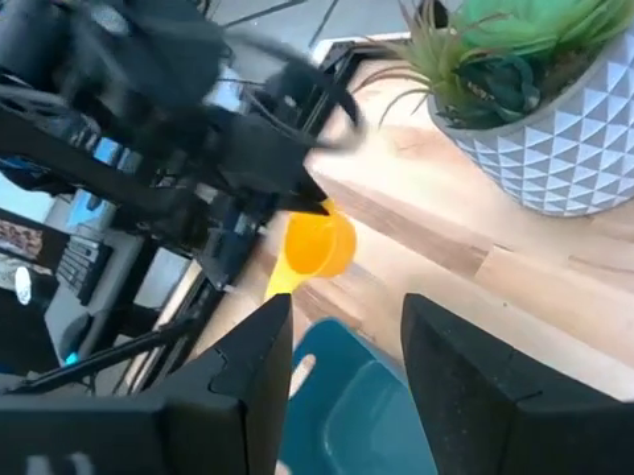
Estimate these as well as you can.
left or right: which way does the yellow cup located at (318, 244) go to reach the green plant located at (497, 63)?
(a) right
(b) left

(a)

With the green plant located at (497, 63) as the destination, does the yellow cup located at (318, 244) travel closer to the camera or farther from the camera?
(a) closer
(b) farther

(a)

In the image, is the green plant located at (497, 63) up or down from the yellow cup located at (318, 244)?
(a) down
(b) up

(b)

